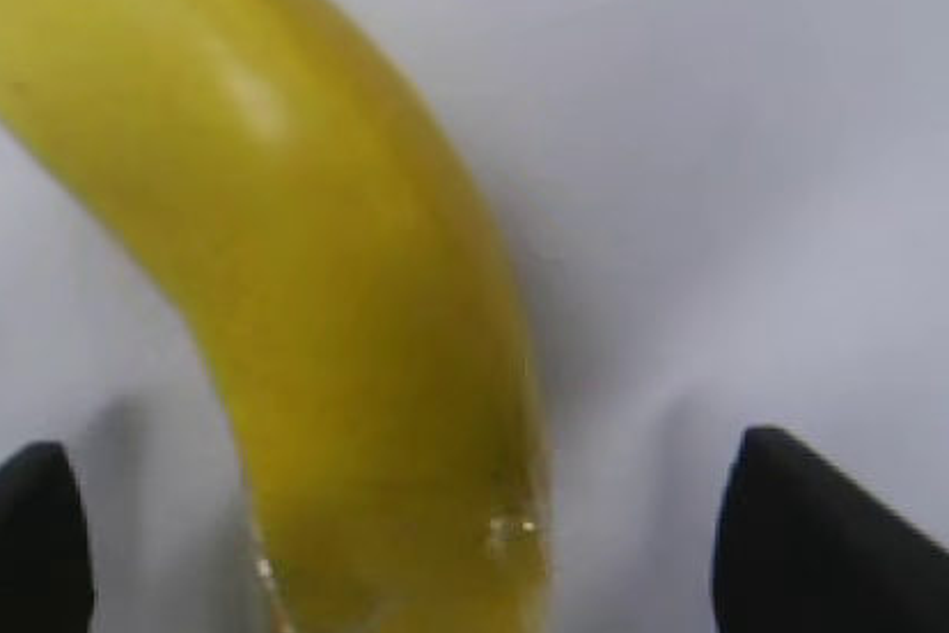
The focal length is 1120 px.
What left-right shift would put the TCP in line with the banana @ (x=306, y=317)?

1.0cm to the left.

